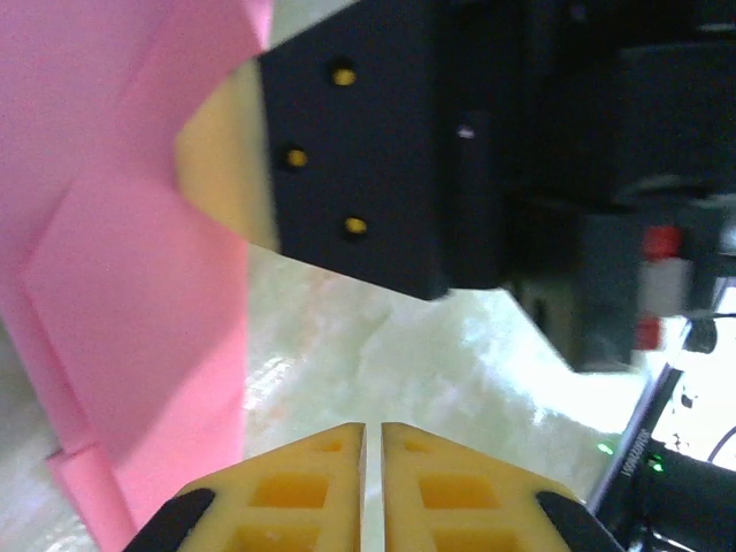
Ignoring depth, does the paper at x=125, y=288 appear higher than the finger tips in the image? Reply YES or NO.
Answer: YES
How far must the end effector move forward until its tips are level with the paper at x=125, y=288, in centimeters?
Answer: 2.3
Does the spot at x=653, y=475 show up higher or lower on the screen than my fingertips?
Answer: lower
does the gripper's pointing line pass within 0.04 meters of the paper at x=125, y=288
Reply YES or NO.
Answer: NO
